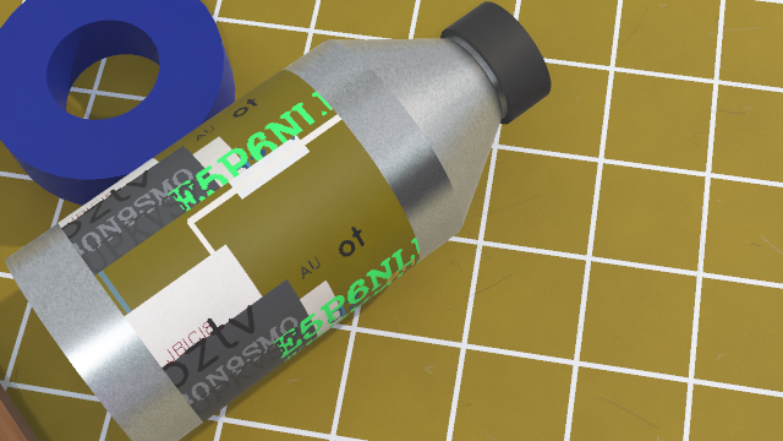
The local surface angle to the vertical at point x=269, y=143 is 82°.
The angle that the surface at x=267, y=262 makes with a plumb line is 54°.
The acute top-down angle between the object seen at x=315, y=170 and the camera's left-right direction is 38°.
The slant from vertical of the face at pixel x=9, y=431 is 90°.
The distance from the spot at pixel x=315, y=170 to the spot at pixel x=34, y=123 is 0.098 meters.
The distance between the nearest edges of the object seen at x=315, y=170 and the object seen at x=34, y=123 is 0.010 meters.
